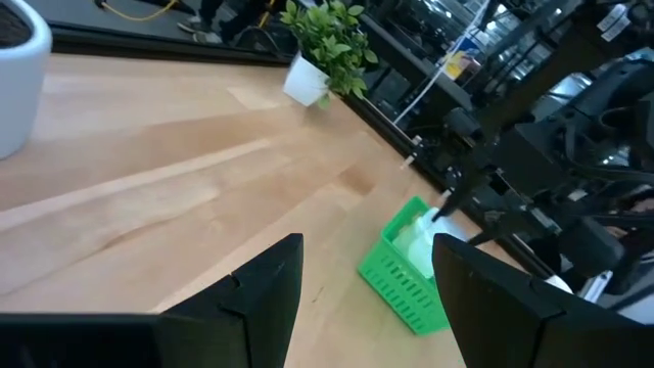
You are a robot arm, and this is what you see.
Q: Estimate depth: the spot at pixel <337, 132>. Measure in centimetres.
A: 59.9 centimetres.
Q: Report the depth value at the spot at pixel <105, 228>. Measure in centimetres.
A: 21.4 centimetres.
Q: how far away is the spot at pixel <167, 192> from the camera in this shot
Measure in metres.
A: 0.265 metres.
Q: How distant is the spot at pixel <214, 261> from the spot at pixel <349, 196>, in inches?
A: 9.4 inches.
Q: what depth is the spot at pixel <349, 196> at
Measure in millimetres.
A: 451 millimetres.
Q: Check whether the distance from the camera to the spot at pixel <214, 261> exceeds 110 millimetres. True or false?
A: True.
